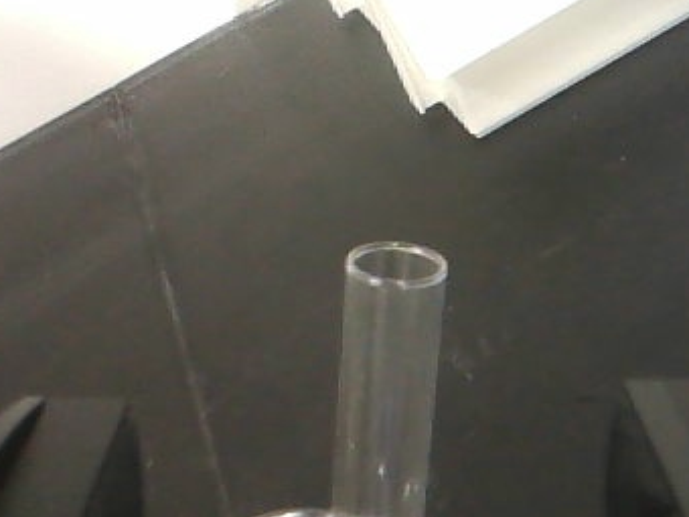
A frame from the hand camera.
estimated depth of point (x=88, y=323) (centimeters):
47.9
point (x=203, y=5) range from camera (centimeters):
64.7
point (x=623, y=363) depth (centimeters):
32.7
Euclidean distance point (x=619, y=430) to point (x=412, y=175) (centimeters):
34.7
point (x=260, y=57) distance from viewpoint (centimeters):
60.1
